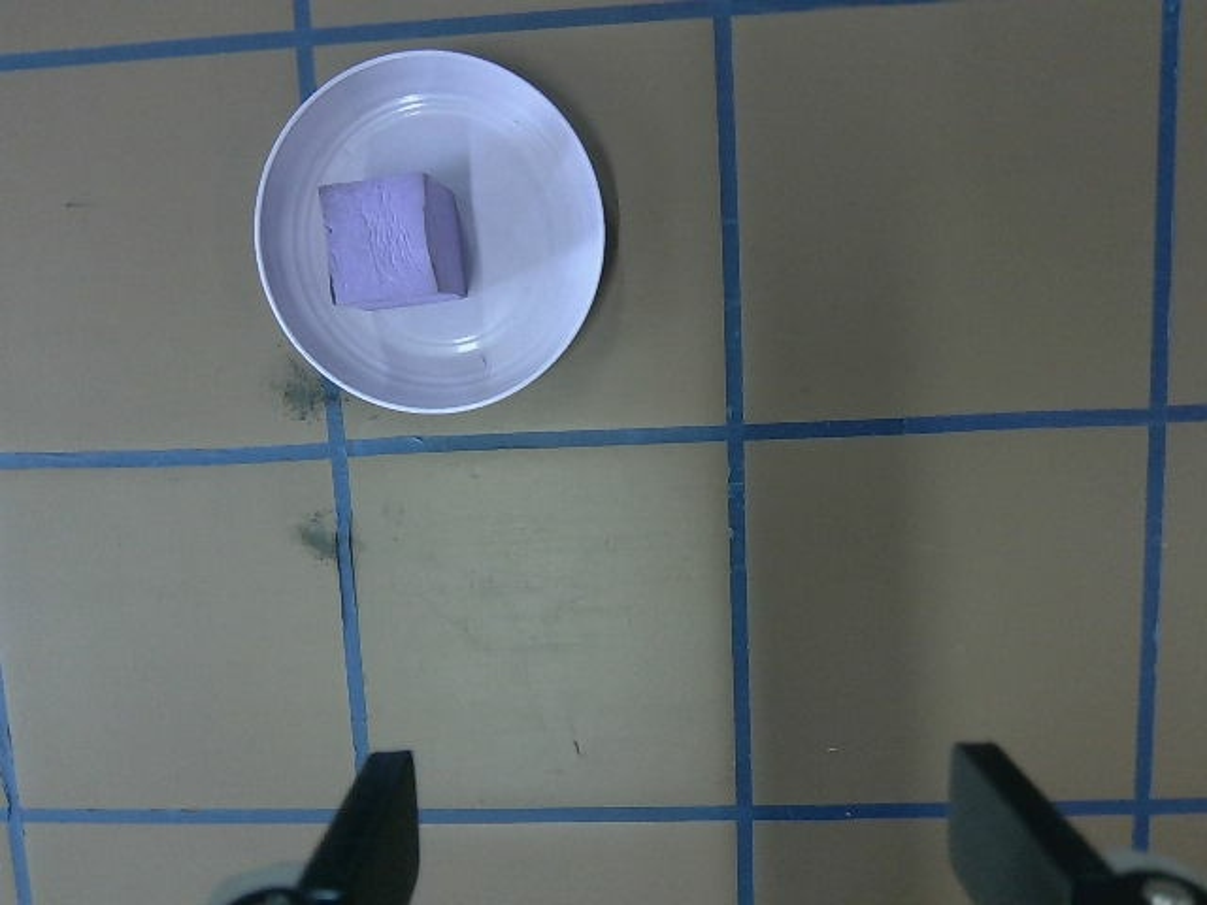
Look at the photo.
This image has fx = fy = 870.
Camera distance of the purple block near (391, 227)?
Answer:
0.452 meters
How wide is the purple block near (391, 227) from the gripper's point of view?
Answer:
0.074 meters
